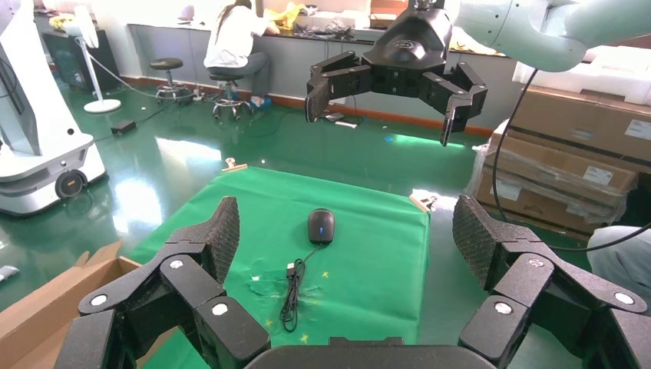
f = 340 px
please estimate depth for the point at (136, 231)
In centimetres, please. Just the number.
180

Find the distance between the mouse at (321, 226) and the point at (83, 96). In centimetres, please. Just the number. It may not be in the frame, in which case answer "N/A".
390

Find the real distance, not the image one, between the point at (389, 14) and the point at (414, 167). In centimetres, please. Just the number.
137

